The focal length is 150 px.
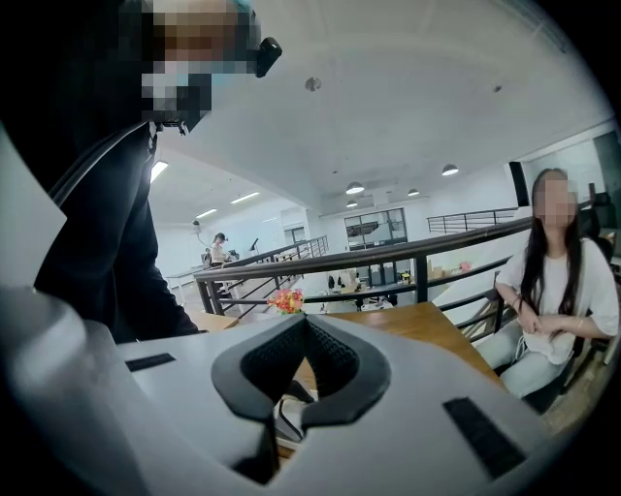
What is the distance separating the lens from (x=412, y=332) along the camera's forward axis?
408mm

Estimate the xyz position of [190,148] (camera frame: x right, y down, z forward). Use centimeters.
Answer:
(-112.3, -92.2, 103.1)

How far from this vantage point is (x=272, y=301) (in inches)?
23.36

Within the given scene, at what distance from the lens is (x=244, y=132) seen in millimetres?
1700

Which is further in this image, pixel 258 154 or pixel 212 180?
pixel 212 180

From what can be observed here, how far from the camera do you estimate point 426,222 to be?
6.422 meters

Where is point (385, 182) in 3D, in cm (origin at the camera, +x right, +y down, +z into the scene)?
(368.0, -294.4, 618.4)

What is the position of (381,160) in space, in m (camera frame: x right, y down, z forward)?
(2.672, -3.058, 4.564)

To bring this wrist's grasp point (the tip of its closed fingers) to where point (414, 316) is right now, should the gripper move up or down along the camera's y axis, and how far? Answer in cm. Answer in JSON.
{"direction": "down", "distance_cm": 24.2}

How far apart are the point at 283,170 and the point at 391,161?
14.035ft

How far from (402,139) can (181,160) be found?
609.1 cm

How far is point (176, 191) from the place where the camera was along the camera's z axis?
3.972 meters

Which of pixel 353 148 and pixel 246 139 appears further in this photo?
pixel 353 148

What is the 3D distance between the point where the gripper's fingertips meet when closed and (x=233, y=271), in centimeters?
99.4

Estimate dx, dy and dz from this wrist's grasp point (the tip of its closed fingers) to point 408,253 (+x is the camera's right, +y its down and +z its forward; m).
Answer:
(0.479, -0.012, 0.509)

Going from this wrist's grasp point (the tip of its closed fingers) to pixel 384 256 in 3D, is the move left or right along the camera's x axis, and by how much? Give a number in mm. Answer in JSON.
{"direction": "right", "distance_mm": 369}

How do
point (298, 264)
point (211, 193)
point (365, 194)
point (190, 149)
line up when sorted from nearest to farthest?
point (298, 264), point (190, 149), point (211, 193), point (365, 194)

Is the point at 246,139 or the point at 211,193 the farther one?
the point at 211,193

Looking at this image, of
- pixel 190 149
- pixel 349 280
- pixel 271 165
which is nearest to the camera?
pixel 190 149

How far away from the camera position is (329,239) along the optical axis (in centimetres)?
764.0

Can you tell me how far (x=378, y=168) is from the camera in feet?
16.926

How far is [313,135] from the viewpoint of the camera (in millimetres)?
3040

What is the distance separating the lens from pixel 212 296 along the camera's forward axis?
1065mm

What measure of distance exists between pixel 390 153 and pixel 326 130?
2.669m

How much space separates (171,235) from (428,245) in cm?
776.8

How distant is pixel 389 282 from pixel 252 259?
8.133 meters

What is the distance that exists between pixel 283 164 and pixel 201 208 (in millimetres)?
5253
